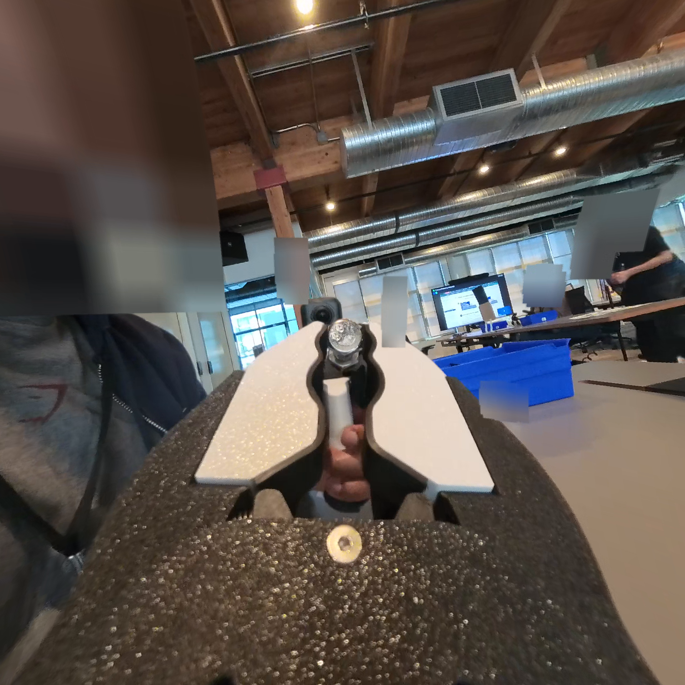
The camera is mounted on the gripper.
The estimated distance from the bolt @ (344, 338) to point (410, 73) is three thousand eight hundred eight millimetres.
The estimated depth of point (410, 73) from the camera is two thousand eight hundred nine millimetres.
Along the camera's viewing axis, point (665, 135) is four thousand four hundred eighteen millimetres out.
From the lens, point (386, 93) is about two thousand six hundred twenty-four millimetres away.
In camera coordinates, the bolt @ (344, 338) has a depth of one hundred thirty-two millimetres.
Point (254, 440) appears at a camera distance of seventy-two millimetres.
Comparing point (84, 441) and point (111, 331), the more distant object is point (111, 331).
